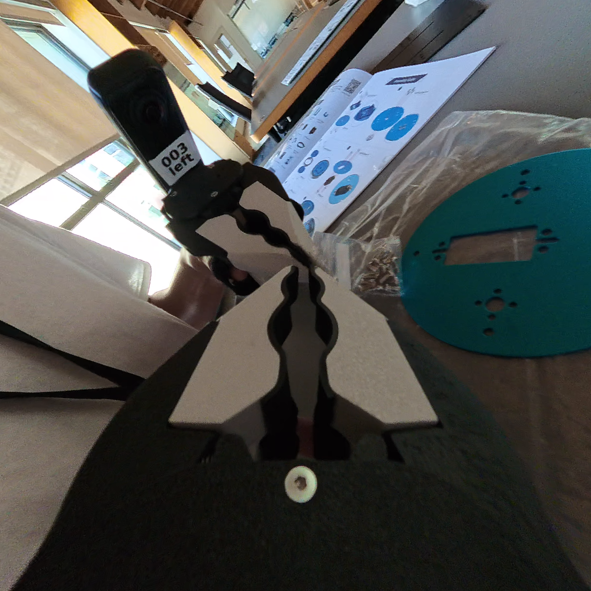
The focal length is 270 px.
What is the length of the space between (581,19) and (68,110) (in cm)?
352.4

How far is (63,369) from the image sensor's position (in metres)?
0.218

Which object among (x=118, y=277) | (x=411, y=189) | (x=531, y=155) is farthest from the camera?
(x=118, y=277)

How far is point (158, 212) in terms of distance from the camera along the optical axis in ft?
10.085

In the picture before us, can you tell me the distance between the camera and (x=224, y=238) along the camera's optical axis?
0.189 metres

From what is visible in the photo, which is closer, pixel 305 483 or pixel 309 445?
pixel 305 483

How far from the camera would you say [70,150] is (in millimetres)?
2258

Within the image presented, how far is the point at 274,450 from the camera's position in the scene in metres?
0.164

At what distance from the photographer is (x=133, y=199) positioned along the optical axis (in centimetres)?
286.7

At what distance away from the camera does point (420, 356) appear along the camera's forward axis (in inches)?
3.13

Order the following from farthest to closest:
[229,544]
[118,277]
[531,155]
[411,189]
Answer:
[118,277] > [411,189] > [531,155] > [229,544]

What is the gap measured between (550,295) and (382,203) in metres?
0.147

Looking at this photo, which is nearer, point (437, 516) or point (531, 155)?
point (437, 516)

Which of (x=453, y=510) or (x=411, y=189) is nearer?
(x=453, y=510)

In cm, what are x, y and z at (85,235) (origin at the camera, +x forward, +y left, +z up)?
(218.3, 162.4, 46.7)

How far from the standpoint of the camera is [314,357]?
197 mm

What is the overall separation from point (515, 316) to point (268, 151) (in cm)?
467.1

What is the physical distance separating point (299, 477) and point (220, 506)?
0.015 meters

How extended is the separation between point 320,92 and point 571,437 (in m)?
1.101

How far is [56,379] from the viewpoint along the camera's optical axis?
210mm

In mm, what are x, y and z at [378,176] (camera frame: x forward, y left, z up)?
(260, -81, 115)

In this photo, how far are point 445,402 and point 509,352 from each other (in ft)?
0.231

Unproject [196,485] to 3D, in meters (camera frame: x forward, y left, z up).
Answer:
(0.050, 0.018, -0.035)
